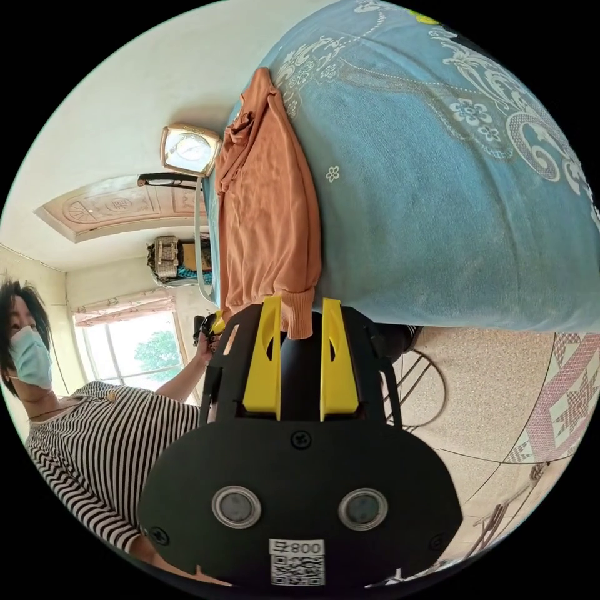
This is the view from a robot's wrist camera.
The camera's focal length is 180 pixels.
Q: Tell me the distance from the viewpoint to point (352, 229).
A: about 202 mm
Q: Tell me the distance from the viewpoint to point (170, 177).
A: about 1019 mm
Q: Tell me the distance from the viewpoint to point (154, 384).
A: about 2872 mm
Q: Tell me the distance from the viewpoint to point (414, 410).
A: about 768 mm
Q: Tell me the distance from the viewpoint to point (164, 332).
A: about 2995 mm
Q: Tell me the distance from the viewpoint to point (439, 419).
A: about 628 mm
